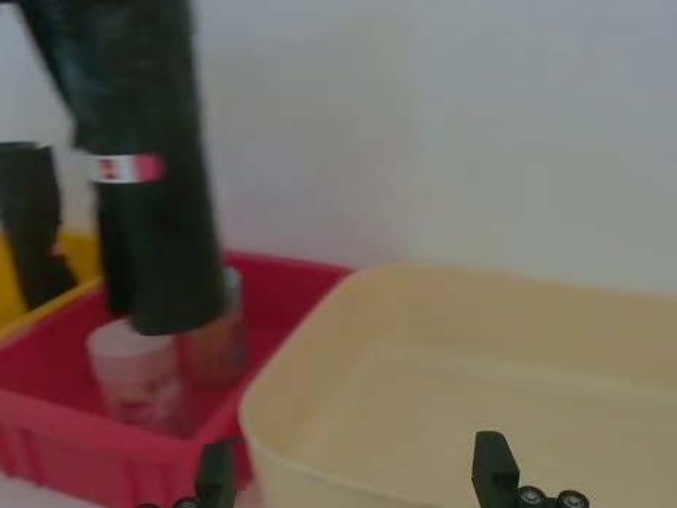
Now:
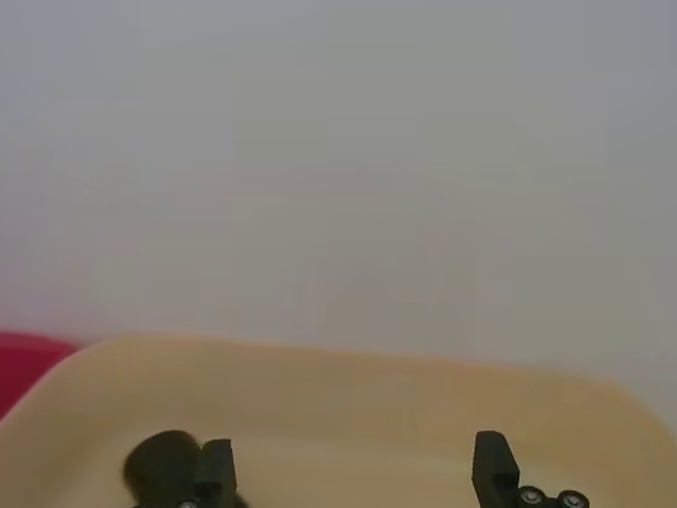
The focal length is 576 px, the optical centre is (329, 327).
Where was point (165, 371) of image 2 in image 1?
[407, 302]
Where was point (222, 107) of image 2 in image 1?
[495, 83]
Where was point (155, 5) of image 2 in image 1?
[458, 7]
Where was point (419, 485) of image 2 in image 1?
[627, 406]
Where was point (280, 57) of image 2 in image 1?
[551, 44]
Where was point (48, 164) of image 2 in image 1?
[343, 131]
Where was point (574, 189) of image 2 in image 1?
out of view
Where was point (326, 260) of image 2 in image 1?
[558, 210]
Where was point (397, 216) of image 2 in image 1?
[628, 171]
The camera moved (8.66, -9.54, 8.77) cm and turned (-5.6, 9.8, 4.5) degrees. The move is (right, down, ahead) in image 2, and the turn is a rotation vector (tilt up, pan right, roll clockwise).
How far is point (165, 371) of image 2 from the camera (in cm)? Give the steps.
In image 1: (407, 302)
Lens distortion: small
Corrected for the turn = (407, 302) rotated by (5.6, -9.8, -4.5) degrees = (304, 243)
Shift in x = 304 − 165 = 139 px
Pixels from centre = 304 − 329 = -25 px
Depth = (focal length × move right − pixels from centre × move ahead) / shift = (576 × 8.66 − (-25) × 8.77) / 139 = (4988.16 − (-219.25)) / 139 = 5207.41 / 139 = 37.5 cm
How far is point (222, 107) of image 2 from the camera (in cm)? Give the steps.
In image 1: (495, 83)
Lens distortion: small
Corrected for the turn = (495, 83) rotated by (5.6, -9.8, -4.5) degrees = (376, 14)
Shift in x = 376 − 222 = 154 px
Pixels from centre = 376 − 329 = 47 px
Depth = (focal length × move right − pixels from centre × move ahead) / shift = (576 × 8.66 − 47 × 8.77) / 154 = (4988.16 − 412.19) / 154 = 4575.97 / 154 = 29.7 cm
